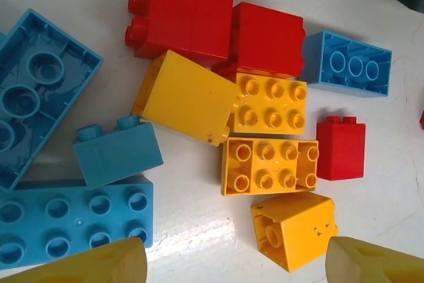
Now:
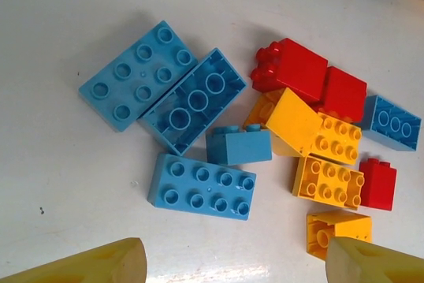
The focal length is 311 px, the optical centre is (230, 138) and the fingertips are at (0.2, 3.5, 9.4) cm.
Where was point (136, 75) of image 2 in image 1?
out of view
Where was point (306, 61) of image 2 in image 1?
[195, 4]
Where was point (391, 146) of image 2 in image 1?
[355, 94]
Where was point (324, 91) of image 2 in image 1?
[235, 43]
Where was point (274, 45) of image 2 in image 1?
out of view
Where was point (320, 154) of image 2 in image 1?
[249, 132]
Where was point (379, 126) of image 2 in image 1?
[333, 73]
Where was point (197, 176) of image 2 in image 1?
[48, 213]
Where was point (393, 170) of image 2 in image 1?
[361, 126]
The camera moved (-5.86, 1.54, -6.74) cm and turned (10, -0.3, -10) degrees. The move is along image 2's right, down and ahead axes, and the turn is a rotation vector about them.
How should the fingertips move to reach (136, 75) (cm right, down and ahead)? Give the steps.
Match in image 1: out of view, so can't triangulate
Estimated depth ≈ 17.3 cm
Right of the camera = (x - centre x) · depth / focal length = (136 - 230) · 17.3 / 311 = -5.2 cm
Down from the camera = (y - centre y) · depth / focal length = (75 - 138) · 17.3 / 311 = -3.5 cm
From the fingertips = (right, down, depth) - fingertips = (-5.2, -3.5, 17.3) - (0.2, 3.5, 9.4) = (-5.4, -7.0, 7.9) cm
Between the fingers? no
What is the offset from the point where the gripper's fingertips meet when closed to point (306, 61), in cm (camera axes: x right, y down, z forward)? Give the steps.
Match in image 1: (195, 4)
Lens distortion: small
With the camera's turn undone = (195, 4) rotated by (-10, 0.3, 10) degrees = (216, 61)
Disparity in x = 216 - 306 = -90 px
Pixels from centre = 216 - 230 = -14 px
Depth = (focal length · move right - pixels from centre · move ahead) / disparity = (311 · (-5.86) - (-14) · (-6.74)) / (-90) = (-1822.46 - 94.36) / (-90) = -1916.82 / (-90) = 21.3 cm
Right of the camera = (x - centre x) · depth / focal length = (306 - 230) · 21.3 / 311 = 5.2 cm
Down from the camera = (y - centre y) · depth / focal length = (61 - 138) · 21.3 / 311 = -5.3 cm
From the fingertips = (right, down, depth) - fingertips = (5.2, -5.3, 21.3) - (0.2, 3.5, 9.4) = (5.0, -8.8, 11.9) cm
Between the fingers? no
